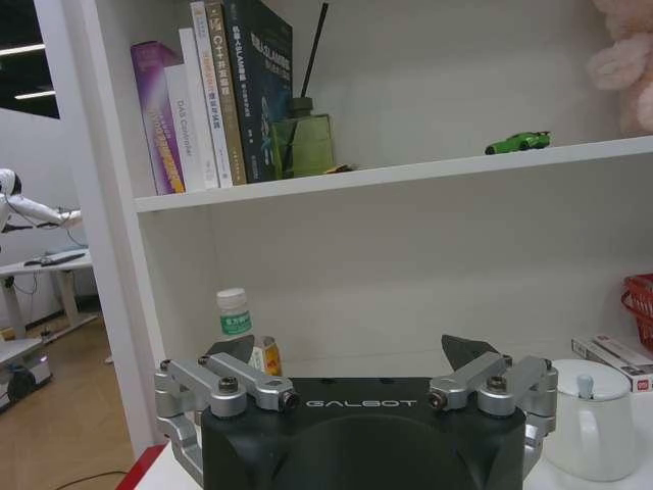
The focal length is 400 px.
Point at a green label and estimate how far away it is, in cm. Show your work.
Location: (237, 324)
Edge pixels: (221, 326), (250, 321)
Size in pixels = √((250 - 221)² + (326 - 321)²) = 29 px
Real size ≈ 4.0 cm
Depth = focal length · real size / size in pixels = 400 · 4.0 / 29 = 55.2 cm
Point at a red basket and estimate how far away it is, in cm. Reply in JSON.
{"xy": [638, 296], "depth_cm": 63.9}
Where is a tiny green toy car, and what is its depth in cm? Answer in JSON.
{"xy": [522, 142], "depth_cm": 50.4}
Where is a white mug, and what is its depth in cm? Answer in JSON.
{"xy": [590, 444], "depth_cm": 40.4}
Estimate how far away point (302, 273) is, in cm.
75.9
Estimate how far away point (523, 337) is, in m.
0.738
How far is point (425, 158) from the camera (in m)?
0.699
